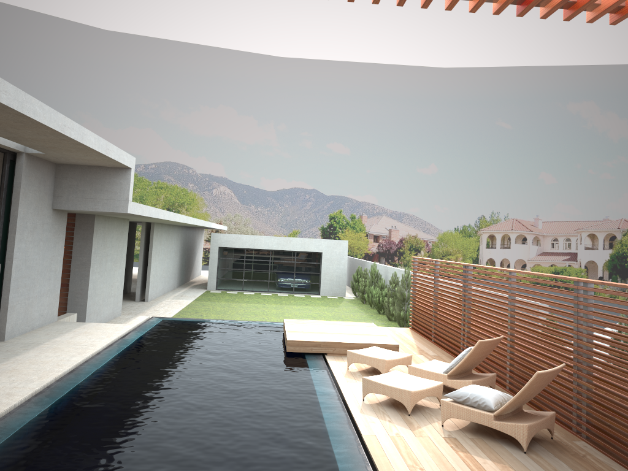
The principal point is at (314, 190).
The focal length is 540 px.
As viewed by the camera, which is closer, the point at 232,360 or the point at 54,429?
the point at 54,429

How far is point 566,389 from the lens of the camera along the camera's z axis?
20.6ft

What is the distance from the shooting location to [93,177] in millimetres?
11012

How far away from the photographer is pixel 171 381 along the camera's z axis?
736 cm

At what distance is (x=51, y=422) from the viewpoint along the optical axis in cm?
559

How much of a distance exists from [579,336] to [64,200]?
31.0 feet

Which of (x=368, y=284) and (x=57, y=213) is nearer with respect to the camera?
(x=57, y=213)

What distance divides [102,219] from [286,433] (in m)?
10.2

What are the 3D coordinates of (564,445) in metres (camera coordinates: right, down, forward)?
(2.64, 2.70, 5.72)

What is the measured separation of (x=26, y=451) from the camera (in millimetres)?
4847

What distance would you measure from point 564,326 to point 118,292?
13.2 metres

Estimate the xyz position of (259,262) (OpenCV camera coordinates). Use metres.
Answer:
(-2.69, 3.57, 26.83)

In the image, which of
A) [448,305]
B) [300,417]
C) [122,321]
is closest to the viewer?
[300,417]

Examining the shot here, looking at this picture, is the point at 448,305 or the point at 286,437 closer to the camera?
the point at 286,437

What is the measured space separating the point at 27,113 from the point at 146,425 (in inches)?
149

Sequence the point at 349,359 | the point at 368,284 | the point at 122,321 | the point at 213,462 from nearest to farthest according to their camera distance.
the point at 213,462 → the point at 349,359 → the point at 122,321 → the point at 368,284

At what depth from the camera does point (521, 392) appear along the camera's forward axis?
18.1 ft

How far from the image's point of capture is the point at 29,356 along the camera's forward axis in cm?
829

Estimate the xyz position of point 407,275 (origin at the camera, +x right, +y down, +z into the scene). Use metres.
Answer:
(2.96, 2.69, 17.16)

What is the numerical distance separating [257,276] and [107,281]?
1228 centimetres

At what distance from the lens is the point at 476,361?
24.7ft

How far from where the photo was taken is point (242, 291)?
2661cm

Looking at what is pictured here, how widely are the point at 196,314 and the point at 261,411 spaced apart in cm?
1197
